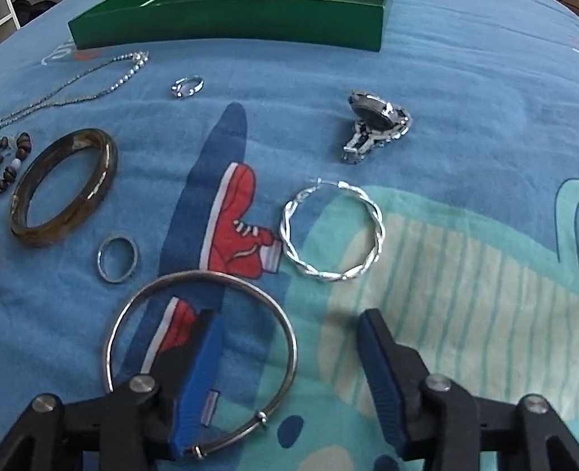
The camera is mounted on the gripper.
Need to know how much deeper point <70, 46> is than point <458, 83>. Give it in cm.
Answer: 10.1cm.
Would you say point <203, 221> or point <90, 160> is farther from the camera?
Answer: Point <90, 160>.
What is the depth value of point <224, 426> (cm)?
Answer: 9.5cm.
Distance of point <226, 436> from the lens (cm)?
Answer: 9.3cm.
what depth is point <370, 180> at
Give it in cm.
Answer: 14.2cm.
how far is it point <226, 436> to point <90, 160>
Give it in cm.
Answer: 15.6cm.
